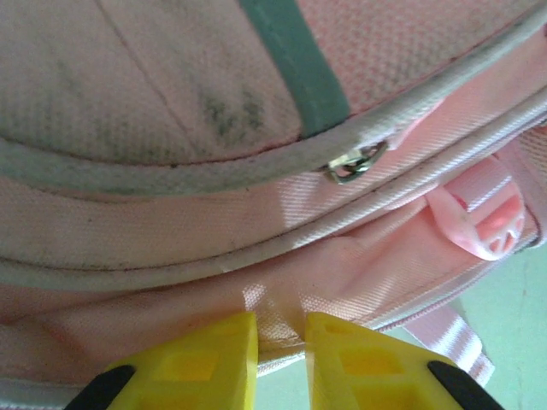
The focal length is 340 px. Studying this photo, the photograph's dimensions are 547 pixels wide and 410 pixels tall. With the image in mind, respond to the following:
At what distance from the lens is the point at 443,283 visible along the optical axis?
0.383ft

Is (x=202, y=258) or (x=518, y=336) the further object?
(x=518, y=336)

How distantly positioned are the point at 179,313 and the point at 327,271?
4.2cm

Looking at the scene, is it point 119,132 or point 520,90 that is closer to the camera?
point 119,132

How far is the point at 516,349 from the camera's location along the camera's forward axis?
0.693ft

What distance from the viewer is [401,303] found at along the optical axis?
0.358 feet

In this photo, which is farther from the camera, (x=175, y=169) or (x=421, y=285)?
(x=421, y=285)

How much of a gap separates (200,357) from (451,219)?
0.089 meters

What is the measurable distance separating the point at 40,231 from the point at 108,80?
33 mm

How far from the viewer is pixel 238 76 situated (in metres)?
0.064

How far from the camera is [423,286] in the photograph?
0.371 ft

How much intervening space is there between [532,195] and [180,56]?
0.132 metres

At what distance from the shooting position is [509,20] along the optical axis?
71mm

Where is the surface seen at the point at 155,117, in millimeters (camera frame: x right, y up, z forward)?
(-22, 16, 63)

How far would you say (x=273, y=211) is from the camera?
8.3 centimetres

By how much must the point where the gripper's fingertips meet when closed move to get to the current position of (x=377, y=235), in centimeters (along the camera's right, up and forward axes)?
(3.1, 2.5, 1.3)

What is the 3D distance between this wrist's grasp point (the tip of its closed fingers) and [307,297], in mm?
12

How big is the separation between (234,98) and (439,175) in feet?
0.228

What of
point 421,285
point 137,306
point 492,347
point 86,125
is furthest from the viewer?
point 492,347

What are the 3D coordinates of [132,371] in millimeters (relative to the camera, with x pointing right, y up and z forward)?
(-26, -31, 62)

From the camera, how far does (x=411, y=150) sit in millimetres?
89

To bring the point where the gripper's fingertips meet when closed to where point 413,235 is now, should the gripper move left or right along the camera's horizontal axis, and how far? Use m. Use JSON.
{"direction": "right", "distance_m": 0.046}

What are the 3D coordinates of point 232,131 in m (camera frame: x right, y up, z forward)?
(-0.008, 0.014, 0.065)

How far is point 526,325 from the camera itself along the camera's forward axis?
0.701ft

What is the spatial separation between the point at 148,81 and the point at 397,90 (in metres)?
0.049

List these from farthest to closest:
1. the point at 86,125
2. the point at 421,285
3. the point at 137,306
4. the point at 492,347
the point at 492,347 > the point at 421,285 > the point at 137,306 > the point at 86,125

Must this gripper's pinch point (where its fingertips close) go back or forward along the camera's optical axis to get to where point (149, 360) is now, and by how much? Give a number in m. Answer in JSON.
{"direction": "back", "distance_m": 0.027}
